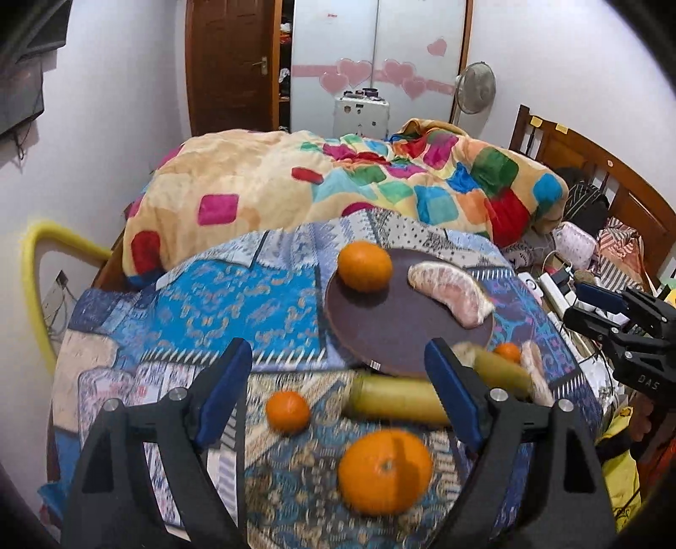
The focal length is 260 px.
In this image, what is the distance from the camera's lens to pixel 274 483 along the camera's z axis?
151 mm

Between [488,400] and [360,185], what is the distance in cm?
61.7

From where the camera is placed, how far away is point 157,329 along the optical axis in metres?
0.25

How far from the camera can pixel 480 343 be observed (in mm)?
235

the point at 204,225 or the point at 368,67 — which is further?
the point at 368,67

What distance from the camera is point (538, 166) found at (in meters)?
0.53

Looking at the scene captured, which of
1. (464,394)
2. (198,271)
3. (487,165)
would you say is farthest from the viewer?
(487,165)

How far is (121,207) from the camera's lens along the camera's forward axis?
3.809ft

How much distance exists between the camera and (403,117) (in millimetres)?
1797

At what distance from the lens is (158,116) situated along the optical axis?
4.839 feet

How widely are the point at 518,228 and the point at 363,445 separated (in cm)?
66.2

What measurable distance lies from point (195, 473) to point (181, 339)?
25.3cm

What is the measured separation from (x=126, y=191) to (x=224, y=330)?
5.509 feet

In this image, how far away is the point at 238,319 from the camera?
27.3cm

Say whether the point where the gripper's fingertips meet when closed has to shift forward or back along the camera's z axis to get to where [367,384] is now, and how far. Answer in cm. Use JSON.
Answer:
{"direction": "forward", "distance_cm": 6.5}

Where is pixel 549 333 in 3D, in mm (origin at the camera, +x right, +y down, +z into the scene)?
(287, 83, 261)

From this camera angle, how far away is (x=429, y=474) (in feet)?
0.41

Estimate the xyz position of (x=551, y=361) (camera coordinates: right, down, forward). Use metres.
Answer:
(0.268, 0.112, 0.230)

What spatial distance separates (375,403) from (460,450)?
95 millimetres

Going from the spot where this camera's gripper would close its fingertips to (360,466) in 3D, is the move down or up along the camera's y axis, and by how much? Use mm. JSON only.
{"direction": "down", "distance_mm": 90}

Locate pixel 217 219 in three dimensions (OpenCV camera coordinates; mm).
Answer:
(-252, -110, 490)

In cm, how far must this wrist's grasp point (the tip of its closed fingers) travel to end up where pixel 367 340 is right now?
13.2

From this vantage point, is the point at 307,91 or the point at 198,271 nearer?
the point at 198,271

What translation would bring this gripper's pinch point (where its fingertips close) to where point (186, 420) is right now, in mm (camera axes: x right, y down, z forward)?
(-45, 10, -72)

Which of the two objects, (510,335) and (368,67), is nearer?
(510,335)

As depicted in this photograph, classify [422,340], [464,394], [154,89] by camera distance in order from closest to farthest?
1. [464,394]
2. [422,340]
3. [154,89]

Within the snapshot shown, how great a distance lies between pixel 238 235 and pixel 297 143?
49.5 centimetres
